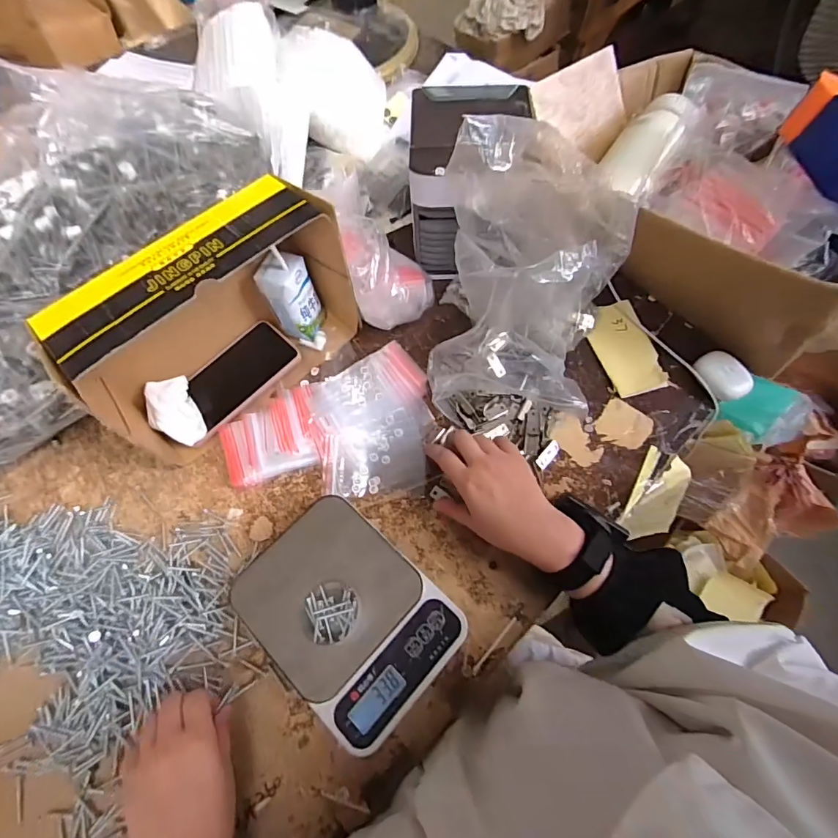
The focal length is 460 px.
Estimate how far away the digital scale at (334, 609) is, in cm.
42.4
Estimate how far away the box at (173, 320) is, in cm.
49.2
